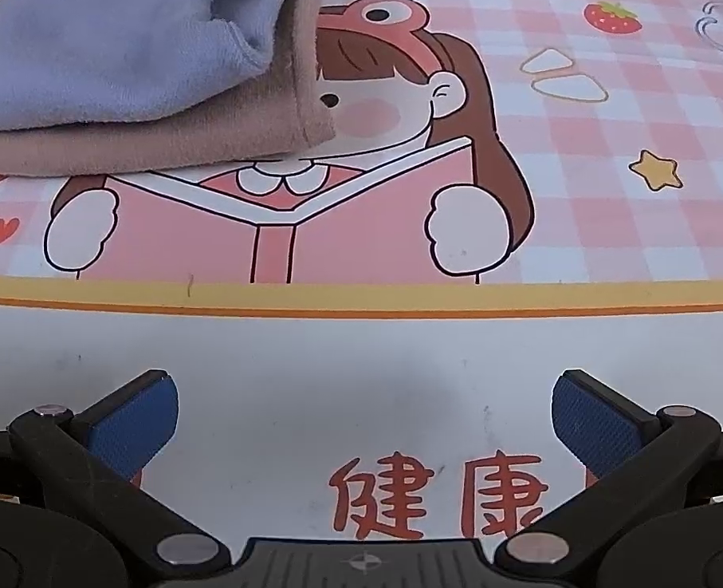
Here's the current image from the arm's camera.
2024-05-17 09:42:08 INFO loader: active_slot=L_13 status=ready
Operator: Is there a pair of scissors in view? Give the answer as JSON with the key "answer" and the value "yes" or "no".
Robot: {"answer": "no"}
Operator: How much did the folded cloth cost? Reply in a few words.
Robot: Can't tell from the photo.
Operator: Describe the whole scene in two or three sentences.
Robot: An open gripper with blue pads on its black fingers is over a surface printed with a cartoon girl holding a pink book on a pink and white checked background. Folded fabric in pale blue and brownish pink lies at the upper left, covering part of the girl's face. Below a yellow and orange stripe, the surface is white with red Chinese characters.
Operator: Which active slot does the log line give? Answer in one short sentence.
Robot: The active slot is L_13.
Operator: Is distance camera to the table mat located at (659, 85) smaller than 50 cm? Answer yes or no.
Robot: yes
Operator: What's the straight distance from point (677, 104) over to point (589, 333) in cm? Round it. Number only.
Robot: 16
